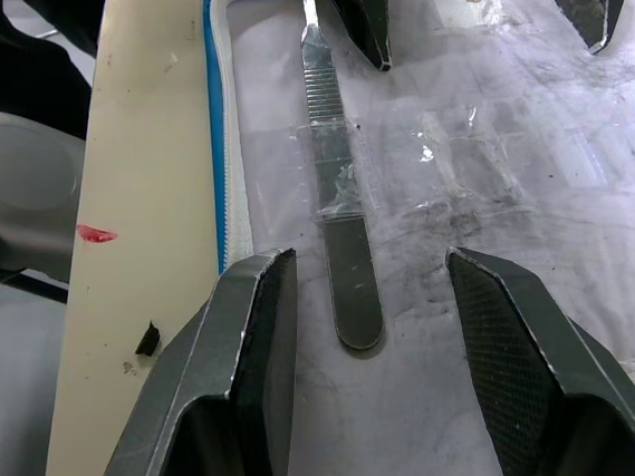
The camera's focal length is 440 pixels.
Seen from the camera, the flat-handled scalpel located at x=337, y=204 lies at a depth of 12 cm.
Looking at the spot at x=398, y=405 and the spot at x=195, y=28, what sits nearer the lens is the spot at x=398, y=405.
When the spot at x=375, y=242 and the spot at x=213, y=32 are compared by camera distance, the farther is the spot at x=213, y=32.
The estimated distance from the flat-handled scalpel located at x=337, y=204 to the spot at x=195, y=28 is 8 cm.
